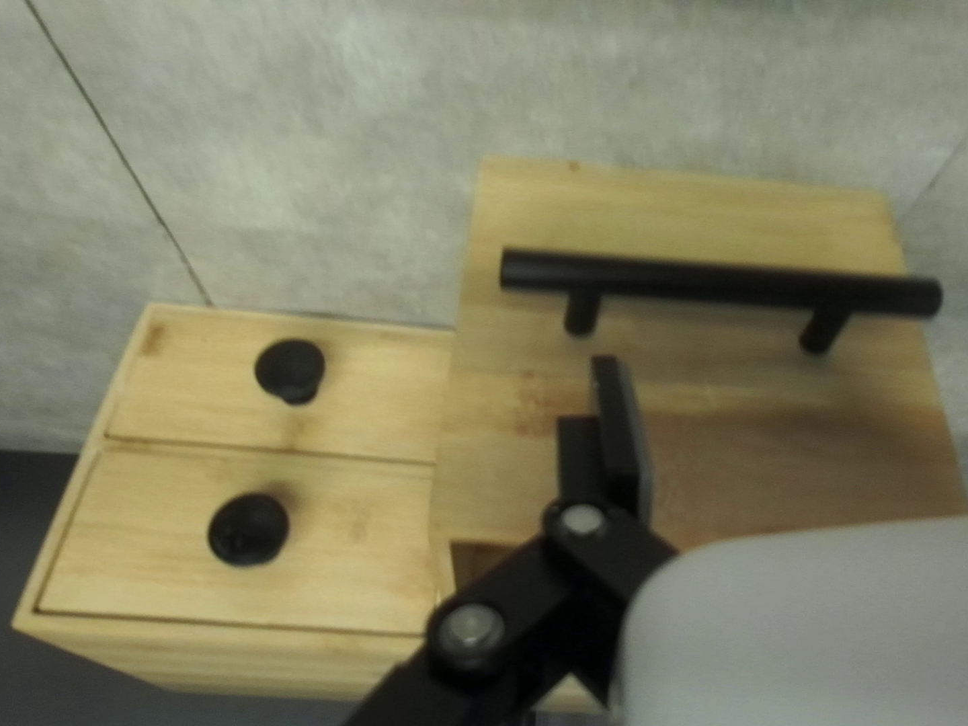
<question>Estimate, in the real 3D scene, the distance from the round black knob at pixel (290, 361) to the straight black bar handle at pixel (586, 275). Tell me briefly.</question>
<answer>Looks like 18.2 cm.</answer>
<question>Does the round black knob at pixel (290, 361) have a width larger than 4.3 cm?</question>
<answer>no</answer>
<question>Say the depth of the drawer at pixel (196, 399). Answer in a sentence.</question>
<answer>I'd say 34.1 cm.</answer>
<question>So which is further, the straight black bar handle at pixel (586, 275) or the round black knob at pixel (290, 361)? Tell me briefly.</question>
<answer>The round black knob, by depth.</answer>
